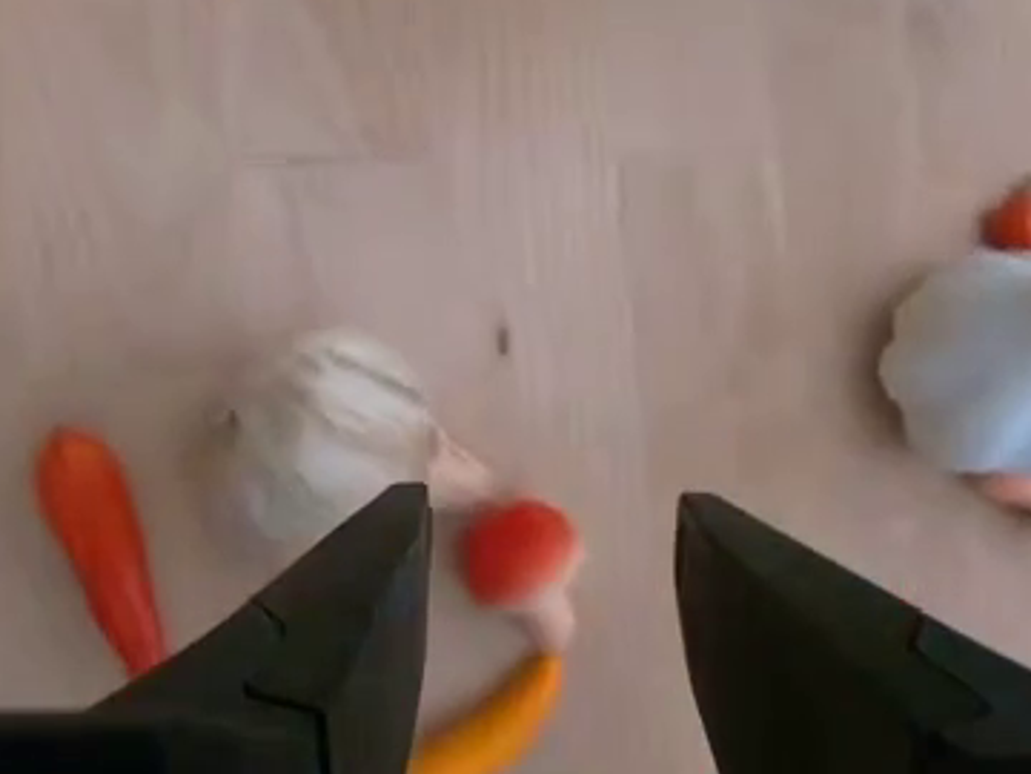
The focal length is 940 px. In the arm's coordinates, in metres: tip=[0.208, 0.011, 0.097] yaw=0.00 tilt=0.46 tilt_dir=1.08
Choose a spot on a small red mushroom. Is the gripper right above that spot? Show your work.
Small red mushroom: at (528, 554)
Where the gripper would land: (410, 466)
Gap right in the picture ≈ 0.023 m
Gap up in the picture ≈ -0.019 m
Picture right, in the arm's axes = (cos(yaw), sin(yaw)) = (cos(0.00), sin(0.00)) = (1.000, 0.000)
Picture up, in the arm's axes = (-sin(yaw), cos(yaw)) = (0.000, 1.000)
Move = gap right × picture right + gap up × picture up = 0.023 × (1.000, 0.000) + (-0.019) × (0.000, 1.000) = (0.023, -0.019) m
Goal = tip + move = (0.208, 0.011) + (0.023, -0.019) = (0.231, -0.008) m
Distance to move = √(0.023² + (-0.019)²) = 0.030 m
Lined up (within 0.02 m)? 0.030 ≥ 0.02, so no
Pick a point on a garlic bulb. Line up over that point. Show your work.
Garlic bulb: at (319, 428)
Where the gripper would land: (410, 466)
Gap right in the picture ≈ -0.024 m
Gap up in the picture ≈ 0.009 m
Picture right, in the arm's axes = (cos(yaw), sin(yaw)) = (cos(0.00), sin(0.00)) = (1.000, 0.000)
Picture up, in the arm's axes = (-sin(yaw), cos(yaw)) = (0.000, 1.000)
Move = gap right × picture right + gap up × picture up = -0.024 × (1.000, 0.000) + 0.009 × (0.000, 1.000) = (-0.024, 0.009) m
Goal = tip + move = (0.208, 0.011) + (-0.024, 0.009) = (0.184, 0.020) m
Distance to move = √((-0.024)² + 0.009²) = 0.026 m
Lined up to begin with (within 0.02 m)? 0.026 ≥ 0.02, so no
